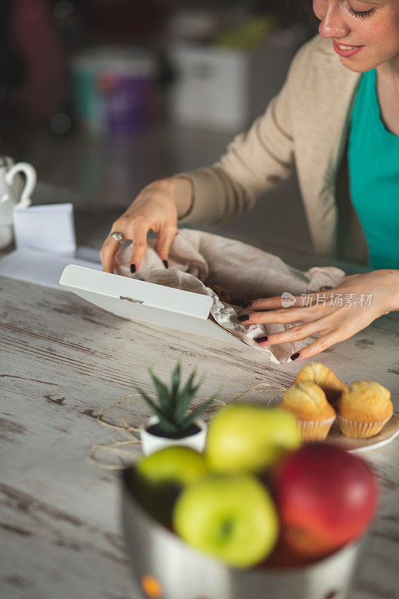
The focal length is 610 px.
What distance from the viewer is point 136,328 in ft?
3.31

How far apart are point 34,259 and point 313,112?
0.71m

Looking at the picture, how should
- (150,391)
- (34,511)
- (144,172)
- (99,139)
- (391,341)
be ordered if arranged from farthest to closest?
(99,139), (144,172), (391,341), (150,391), (34,511)

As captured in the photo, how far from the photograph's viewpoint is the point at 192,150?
4.19 metres

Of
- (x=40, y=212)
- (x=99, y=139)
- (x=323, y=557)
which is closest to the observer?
(x=323, y=557)

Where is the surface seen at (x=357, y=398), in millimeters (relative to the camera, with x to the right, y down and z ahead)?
(182, 115, 702)

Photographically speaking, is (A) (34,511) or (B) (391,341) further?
(B) (391,341)

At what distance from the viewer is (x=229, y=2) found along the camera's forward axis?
5223 mm

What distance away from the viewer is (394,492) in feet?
2.11

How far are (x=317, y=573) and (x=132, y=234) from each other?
0.79 meters

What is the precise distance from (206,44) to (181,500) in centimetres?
486

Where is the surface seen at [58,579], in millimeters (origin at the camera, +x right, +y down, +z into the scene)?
(-125, 249, 540)

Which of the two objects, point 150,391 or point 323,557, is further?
point 150,391

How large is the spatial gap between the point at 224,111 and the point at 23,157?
166cm

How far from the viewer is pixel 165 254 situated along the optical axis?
108cm

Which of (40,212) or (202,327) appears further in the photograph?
(40,212)

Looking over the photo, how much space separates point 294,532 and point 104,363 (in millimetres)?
507

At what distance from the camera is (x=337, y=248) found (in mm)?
1547

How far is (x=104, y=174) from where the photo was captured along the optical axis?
3744 millimetres

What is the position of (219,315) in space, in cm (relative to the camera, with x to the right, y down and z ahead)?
(3, 2, 84)

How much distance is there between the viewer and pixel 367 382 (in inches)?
28.4

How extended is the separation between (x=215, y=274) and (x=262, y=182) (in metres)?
0.57

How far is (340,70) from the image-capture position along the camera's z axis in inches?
53.2
